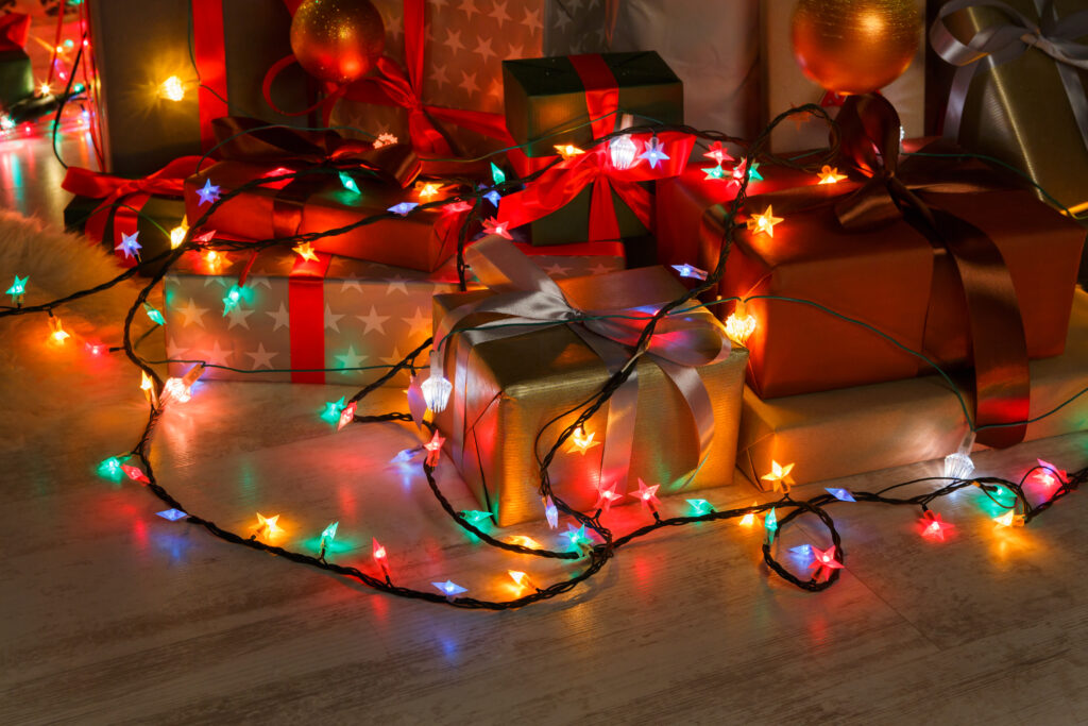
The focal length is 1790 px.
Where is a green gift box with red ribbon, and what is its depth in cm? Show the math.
Location: (579, 122)
Endpoints: (561, 241), (616, 54)
Span in pixels = √((616 − 561)² + (241 − 54)²) = 195 px
Real span ≈ 15.2 cm
Depth = focal length × real span / span in pixels = 1790 × 15.2 / 195 = 139.5 cm
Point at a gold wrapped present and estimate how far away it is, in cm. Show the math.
Location: (568, 374)
Endpoints: (434, 357), (737, 416)
Span in pixels = √((737 − 434)² + (416 − 357)²) = 309 px
Real span ≈ 21.4 cm
Depth = focal length × real span / span in pixels = 1790 × 21.4 / 309 = 124.0 cm
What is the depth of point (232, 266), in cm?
139.4
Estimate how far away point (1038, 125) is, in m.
1.476
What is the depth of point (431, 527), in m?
1.236
